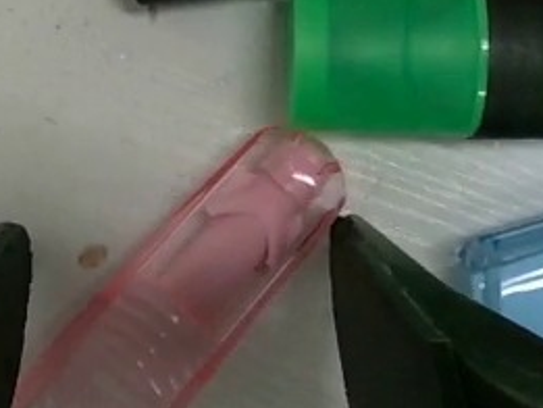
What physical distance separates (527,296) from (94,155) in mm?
79

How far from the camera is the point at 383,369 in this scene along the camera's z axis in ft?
0.353

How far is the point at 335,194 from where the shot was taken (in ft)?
0.499

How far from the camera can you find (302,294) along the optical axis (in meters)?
0.155

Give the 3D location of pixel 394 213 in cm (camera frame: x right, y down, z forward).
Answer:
(2.2, 0.1, 15.4)

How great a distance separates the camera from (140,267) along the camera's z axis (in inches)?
5.99

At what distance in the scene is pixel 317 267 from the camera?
155 millimetres

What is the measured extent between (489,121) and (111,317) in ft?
0.246

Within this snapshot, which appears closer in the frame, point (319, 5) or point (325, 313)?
point (319, 5)

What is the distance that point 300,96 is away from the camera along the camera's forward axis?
13.7 centimetres

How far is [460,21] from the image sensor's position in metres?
0.135

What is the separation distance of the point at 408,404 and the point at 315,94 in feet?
0.194

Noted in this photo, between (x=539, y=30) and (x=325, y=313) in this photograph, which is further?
(x=325, y=313)

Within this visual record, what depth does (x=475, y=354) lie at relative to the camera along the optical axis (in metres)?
0.088

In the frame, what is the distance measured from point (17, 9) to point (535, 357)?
0.352 feet

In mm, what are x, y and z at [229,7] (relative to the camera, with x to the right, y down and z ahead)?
(-8, -36, 148)
